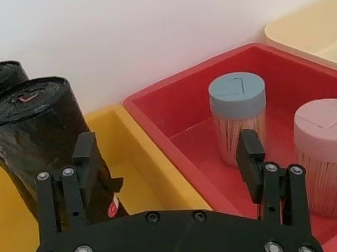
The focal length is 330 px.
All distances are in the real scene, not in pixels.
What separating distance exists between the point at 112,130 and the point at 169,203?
11.3cm

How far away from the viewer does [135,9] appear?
32.8cm

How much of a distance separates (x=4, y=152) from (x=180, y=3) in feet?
0.82

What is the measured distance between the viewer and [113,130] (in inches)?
13.79

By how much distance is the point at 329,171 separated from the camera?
0.786ft

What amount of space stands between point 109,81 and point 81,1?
8.7 cm

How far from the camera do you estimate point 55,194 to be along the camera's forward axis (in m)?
0.15

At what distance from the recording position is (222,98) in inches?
11.54

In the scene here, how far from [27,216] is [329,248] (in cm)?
28.1

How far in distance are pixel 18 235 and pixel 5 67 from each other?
0.18m

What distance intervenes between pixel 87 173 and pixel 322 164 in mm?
170

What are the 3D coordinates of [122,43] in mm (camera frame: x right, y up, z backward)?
(-47, 86, -337)

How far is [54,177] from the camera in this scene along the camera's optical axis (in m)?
0.15

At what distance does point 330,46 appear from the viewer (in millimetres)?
475

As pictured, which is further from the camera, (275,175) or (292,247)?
(275,175)

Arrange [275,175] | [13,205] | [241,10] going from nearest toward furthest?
[275,175], [13,205], [241,10]

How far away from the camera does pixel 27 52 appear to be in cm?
29.7

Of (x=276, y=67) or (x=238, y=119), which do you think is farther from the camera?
(x=276, y=67)

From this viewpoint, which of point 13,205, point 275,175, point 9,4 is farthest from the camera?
point 13,205

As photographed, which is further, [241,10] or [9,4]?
[241,10]

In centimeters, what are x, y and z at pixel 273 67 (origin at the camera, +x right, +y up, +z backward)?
(12.1, 6.8, -37.7)

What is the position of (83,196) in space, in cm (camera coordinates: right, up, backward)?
(-3.8, -3.2, -14.8)

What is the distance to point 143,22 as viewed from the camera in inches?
13.27
